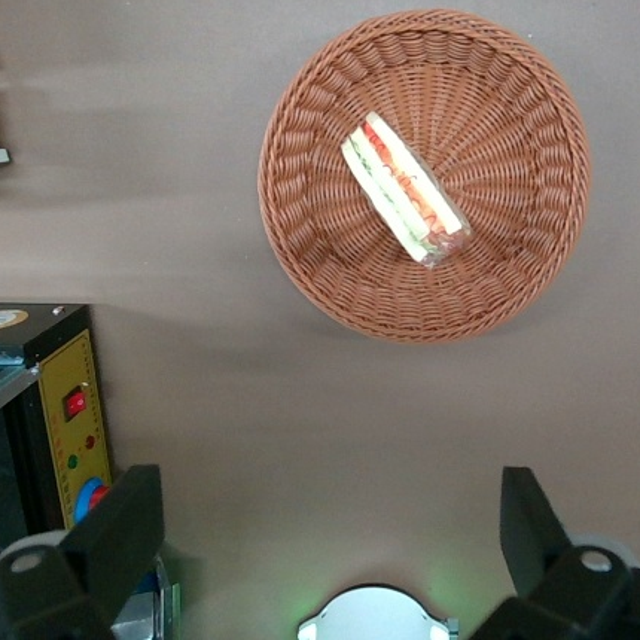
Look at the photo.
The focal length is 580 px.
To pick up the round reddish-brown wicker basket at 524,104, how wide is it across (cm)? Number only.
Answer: 29.2
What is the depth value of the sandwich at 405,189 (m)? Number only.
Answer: 0.471
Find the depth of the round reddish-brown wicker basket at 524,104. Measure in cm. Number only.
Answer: 51.6
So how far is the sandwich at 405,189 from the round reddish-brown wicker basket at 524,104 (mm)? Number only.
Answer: 145
